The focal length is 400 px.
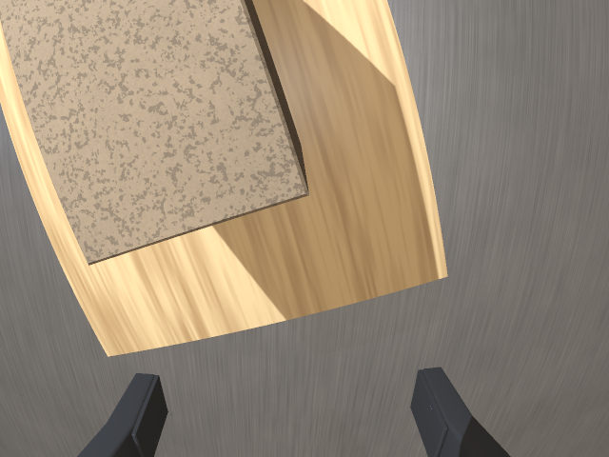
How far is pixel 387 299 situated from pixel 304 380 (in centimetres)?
7.0

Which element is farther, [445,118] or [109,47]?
[445,118]

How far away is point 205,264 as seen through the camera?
0.658ft

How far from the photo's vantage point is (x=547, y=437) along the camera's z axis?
260mm

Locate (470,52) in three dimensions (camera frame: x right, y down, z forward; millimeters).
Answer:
(81, -84, 170)

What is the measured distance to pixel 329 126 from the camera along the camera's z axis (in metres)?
0.180

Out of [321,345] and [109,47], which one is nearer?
[109,47]

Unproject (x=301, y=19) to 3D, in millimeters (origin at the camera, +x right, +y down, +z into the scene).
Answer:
(-1, -94, 164)

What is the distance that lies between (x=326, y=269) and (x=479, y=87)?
0.119m

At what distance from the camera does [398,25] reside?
0.166m

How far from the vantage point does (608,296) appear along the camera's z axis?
0.714 feet

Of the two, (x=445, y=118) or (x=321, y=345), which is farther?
(x=321, y=345)

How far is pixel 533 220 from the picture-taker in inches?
7.80

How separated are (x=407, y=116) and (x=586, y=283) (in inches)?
6.38

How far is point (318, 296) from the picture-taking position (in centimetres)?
20.8

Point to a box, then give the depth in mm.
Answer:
(153,115), 83 mm

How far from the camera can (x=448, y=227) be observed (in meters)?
0.198

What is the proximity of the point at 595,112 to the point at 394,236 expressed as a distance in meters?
0.138
